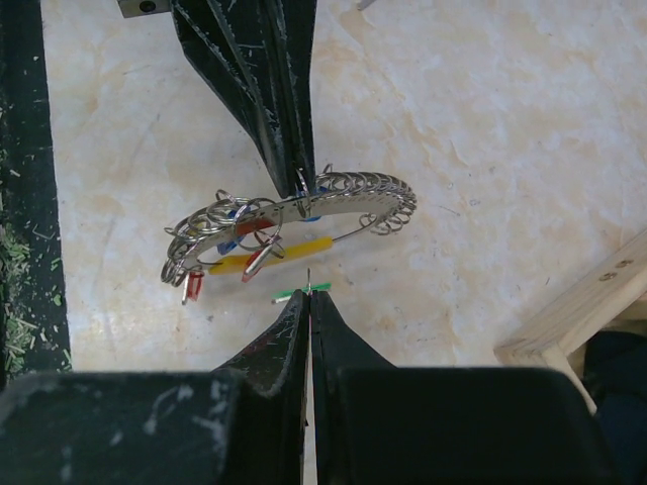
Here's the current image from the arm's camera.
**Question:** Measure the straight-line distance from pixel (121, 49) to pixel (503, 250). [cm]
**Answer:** about 33.8 centimeters

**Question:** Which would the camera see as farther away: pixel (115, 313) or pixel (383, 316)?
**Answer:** pixel (383, 316)

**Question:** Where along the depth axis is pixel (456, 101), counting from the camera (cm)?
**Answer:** about 35.1 centimeters

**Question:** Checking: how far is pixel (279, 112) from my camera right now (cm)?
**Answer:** about 13.2 centimeters

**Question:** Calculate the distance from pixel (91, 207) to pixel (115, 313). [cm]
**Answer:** about 7.3 centimeters

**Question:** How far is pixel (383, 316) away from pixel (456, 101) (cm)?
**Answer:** about 20.4 centimeters

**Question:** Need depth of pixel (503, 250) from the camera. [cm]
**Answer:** about 32.9 centimeters

